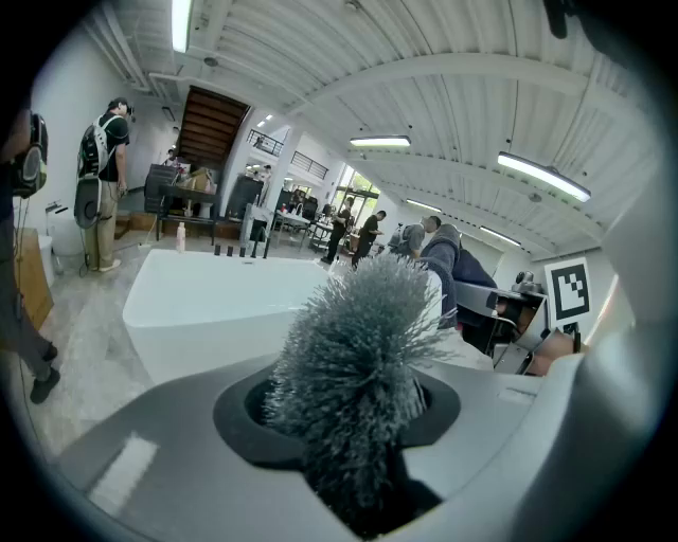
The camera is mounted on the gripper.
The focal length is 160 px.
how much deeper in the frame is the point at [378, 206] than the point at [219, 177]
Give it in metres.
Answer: Roughly 2.69 m
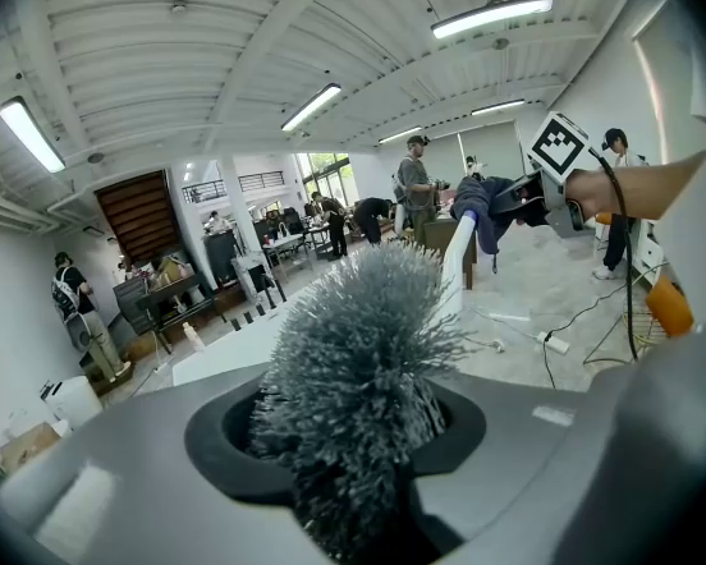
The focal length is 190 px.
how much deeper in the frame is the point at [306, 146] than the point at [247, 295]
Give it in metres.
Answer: Roughly 0.69 m
